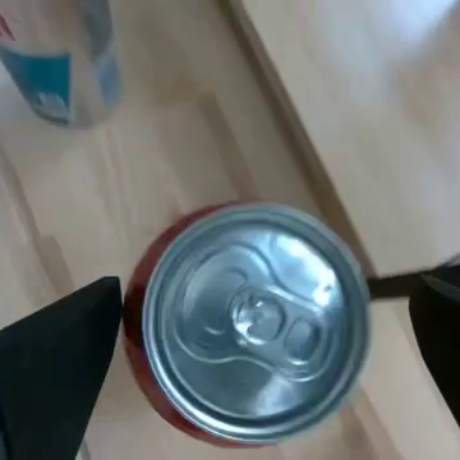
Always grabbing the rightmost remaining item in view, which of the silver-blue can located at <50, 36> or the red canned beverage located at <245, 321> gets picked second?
the silver-blue can
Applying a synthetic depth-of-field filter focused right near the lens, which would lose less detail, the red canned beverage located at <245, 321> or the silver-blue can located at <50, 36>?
the red canned beverage
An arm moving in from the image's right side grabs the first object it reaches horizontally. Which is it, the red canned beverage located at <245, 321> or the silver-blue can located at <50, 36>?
the red canned beverage
